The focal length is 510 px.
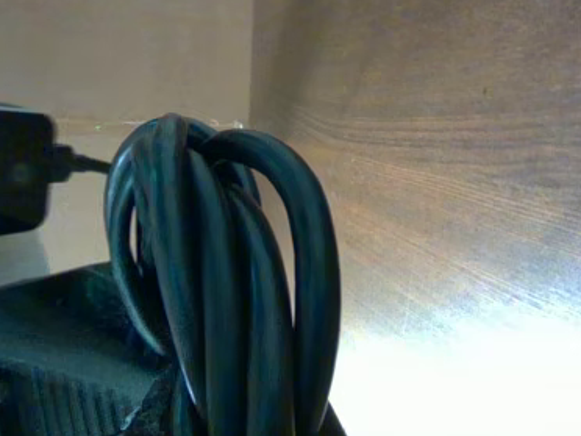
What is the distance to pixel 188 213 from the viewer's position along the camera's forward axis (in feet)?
0.271

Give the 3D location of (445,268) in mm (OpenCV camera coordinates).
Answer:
(102, 33, 349)

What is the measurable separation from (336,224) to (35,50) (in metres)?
0.556

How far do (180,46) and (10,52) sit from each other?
26.2cm

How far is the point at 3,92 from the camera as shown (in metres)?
0.737

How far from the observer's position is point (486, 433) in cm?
31.4

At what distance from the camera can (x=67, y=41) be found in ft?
2.467

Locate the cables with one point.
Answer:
[228, 275]

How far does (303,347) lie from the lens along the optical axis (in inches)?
2.95

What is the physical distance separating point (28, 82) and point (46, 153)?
67.8 cm

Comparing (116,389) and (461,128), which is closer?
(116,389)

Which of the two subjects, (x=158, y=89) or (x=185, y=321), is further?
(x=158, y=89)

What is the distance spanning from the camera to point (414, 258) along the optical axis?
386 mm

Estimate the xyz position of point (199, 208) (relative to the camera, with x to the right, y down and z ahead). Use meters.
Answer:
(-0.015, -0.002, 0.083)

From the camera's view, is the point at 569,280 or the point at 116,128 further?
the point at 116,128

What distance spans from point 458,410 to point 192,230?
1.015 feet

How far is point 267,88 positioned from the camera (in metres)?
0.760

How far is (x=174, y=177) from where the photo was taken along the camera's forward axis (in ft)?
0.278
